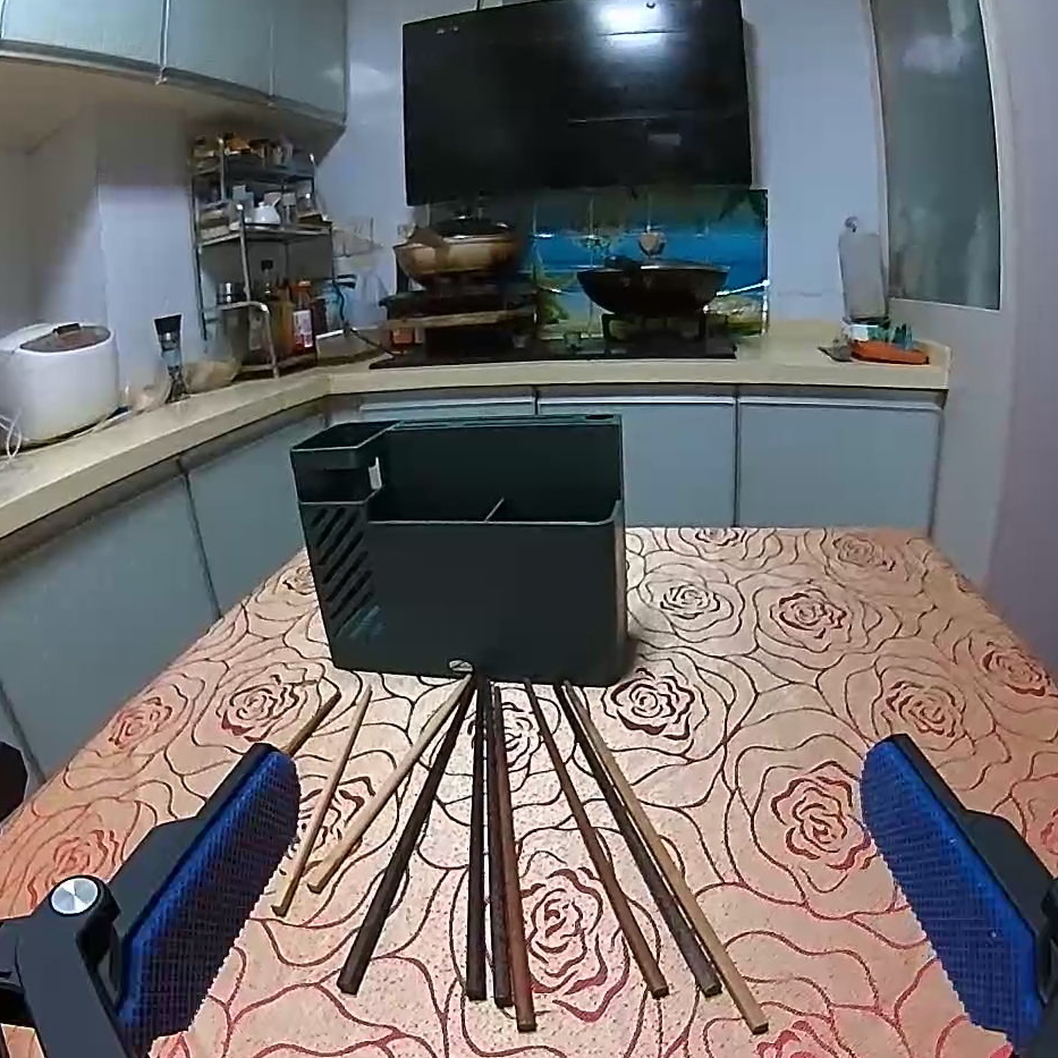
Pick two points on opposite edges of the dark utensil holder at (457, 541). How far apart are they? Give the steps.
Actual size ≈ 16.0 cm
Edge pixels: (456, 420), (462, 664)
Size in the image = sqrt((462 - 456)^2 + (664 - 420)^2) = 244 px
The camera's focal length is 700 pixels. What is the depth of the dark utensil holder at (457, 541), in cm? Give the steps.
Depth = focal length * actual size / size in the image = 700 * 16.0 / 244 = 45.9 cm
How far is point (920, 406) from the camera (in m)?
1.13
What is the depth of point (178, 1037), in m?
0.20
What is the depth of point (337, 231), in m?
1.72
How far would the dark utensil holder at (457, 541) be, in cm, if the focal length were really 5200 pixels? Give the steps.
Depth = focal length * actual size / size in the image = 5200 * 16.0 / 244 = 341.0 cm
